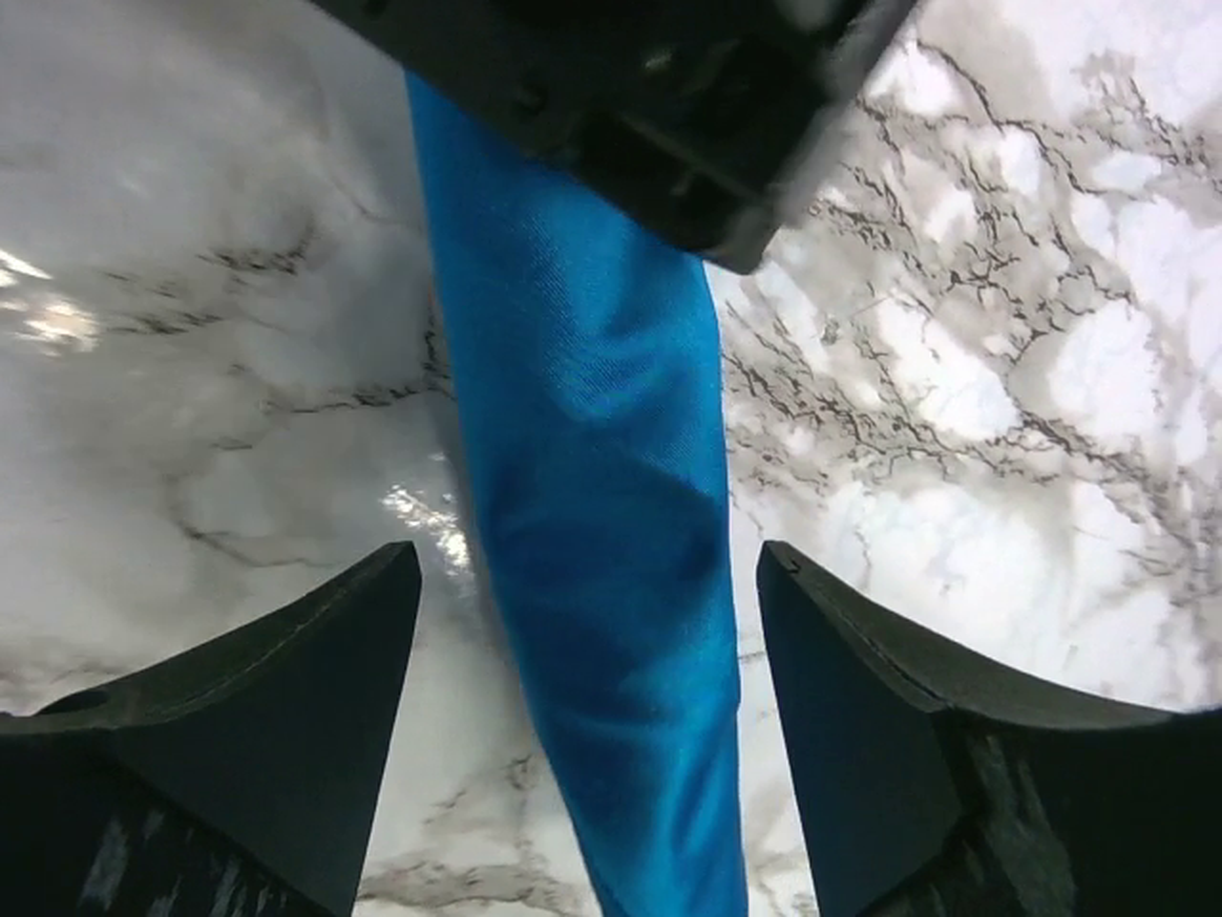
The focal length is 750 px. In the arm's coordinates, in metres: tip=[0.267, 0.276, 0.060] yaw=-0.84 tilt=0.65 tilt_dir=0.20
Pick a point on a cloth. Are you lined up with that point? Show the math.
Cloth: pixel (579, 319)
Where the gripper would land, going straight down: (566, 537)
Gap right in the picture ~ 0.002 m
Gap up in the picture ~ 0.046 m
Picture right, in the arm's axes = (cos(yaw), sin(yaw)) = (cos(-0.84), sin(-0.84)) = (0.667, -0.745)
Picture up, in the arm's axes = (-sin(yaw), cos(yaw)) = (0.745, 0.667)
Move = gap right * picture right + gap up * picture up = 0.002 * (0.667, -0.745) + 0.046 * (0.745, 0.667) = (0.036, 0.029) m
New position = tip + move = (0.267, 0.276) + (0.036, 0.029) = (0.303, 0.305) m
Distance to move = sqrt(0.036**2 + 0.029**2) = 0.046 m
Lined up (within 0.02 m)? 0.046 >= 0.02, so no
